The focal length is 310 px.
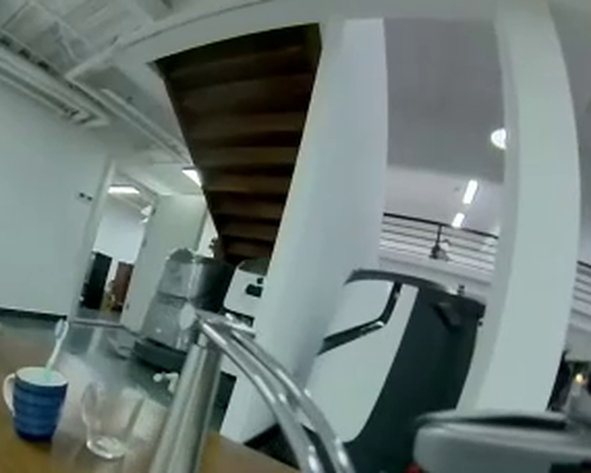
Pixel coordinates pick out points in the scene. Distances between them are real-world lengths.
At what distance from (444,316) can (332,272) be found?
2.384ft

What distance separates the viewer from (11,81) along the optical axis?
2.027m

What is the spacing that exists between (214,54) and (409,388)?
2.411m

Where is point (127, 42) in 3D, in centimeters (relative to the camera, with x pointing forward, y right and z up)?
(196.2, -105.7, 145.8)

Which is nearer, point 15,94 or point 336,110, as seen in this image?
point 336,110

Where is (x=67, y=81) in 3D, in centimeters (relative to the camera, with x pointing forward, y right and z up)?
(236.8, -191.5, 157.0)

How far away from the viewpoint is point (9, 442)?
0.727 feet

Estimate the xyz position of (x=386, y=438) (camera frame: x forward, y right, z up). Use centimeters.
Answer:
(113.5, 42.1, -78.3)

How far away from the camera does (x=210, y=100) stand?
2493 mm

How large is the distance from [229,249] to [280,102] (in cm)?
162.1

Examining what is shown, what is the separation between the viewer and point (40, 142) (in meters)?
2.448

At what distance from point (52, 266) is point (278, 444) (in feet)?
9.656

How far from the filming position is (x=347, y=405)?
1253 mm

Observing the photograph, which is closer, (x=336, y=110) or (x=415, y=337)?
(x=415, y=337)

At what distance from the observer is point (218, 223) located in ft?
10.620

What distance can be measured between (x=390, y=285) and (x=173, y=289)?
1.710 meters

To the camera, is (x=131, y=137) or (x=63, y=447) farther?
(x=131, y=137)

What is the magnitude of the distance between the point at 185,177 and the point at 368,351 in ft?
11.459

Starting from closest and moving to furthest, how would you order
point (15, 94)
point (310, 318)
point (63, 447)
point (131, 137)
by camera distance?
point (63, 447) → point (310, 318) → point (15, 94) → point (131, 137)

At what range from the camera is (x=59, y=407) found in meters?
0.289

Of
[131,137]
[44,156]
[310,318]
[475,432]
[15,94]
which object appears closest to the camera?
[475,432]

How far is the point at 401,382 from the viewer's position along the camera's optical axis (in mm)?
1221

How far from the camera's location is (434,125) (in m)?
3.573
